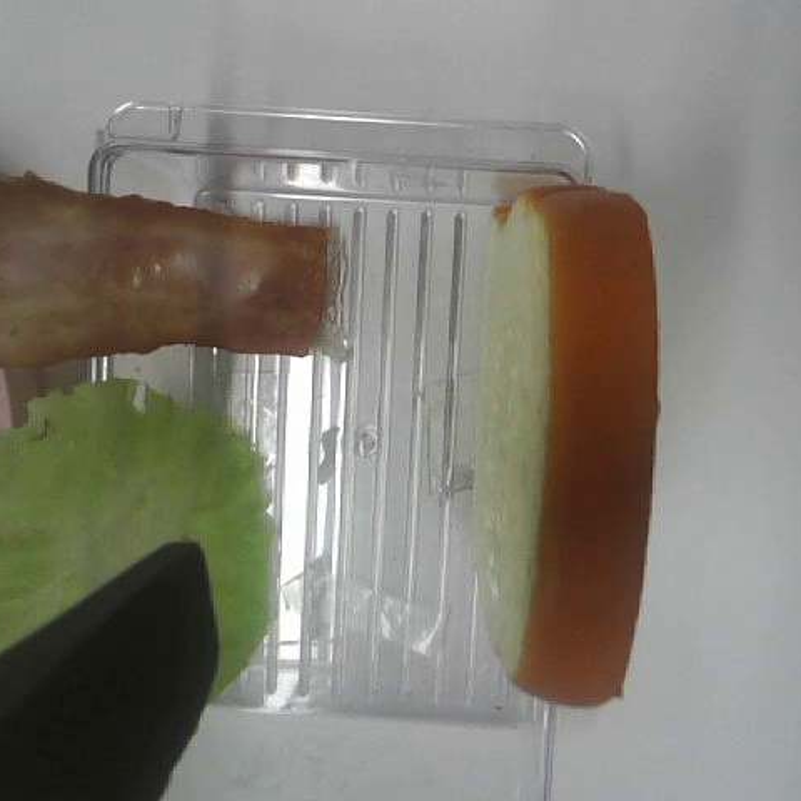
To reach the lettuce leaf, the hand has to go left.
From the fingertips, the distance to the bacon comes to 0.152 m.
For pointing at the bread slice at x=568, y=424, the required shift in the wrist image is up.
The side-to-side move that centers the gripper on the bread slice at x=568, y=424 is 0.009 m right.
